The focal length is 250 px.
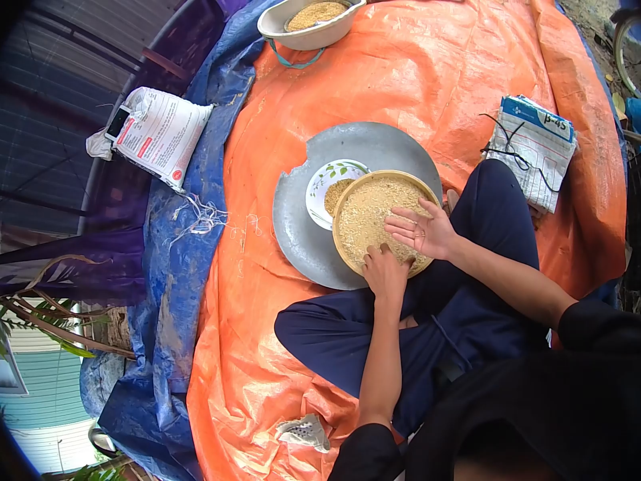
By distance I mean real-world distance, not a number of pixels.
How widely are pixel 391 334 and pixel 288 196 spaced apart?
518 millimetres

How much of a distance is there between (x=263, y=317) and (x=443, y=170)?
0.693 metres

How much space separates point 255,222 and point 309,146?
1.016 feet

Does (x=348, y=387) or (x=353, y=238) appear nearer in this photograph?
(x=348, y=387)

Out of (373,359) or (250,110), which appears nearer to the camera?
(373,359)

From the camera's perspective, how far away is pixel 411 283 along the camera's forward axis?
22.27 inches

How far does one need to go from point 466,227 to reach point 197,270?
0.867 metres

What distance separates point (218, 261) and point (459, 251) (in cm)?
82.1

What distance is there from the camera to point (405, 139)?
62.1cm

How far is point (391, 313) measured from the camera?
43.6 cm

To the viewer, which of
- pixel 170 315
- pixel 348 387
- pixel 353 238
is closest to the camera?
pixel 348 387

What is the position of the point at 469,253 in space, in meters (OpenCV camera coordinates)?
(0.275, 0.026, 0.395)

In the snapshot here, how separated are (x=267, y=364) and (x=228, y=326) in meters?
0.213

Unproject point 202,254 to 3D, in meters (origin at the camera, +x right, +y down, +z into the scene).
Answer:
(-0.448, 0.056, 0.862)

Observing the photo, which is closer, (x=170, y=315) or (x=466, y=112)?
(x=466, y=112)

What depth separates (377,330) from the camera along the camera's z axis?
0.442m

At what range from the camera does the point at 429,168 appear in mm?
591

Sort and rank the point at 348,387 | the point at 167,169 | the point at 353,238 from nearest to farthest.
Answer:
the point at 348,387 < the point at 353,238 < the point at 167,169

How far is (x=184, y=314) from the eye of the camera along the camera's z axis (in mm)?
793

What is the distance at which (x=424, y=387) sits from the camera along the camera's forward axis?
0.352 metres

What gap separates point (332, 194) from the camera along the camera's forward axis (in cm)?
71.6

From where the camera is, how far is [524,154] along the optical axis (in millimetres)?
417

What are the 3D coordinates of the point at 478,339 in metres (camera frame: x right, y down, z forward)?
(0.272, 0.176, 0.340)
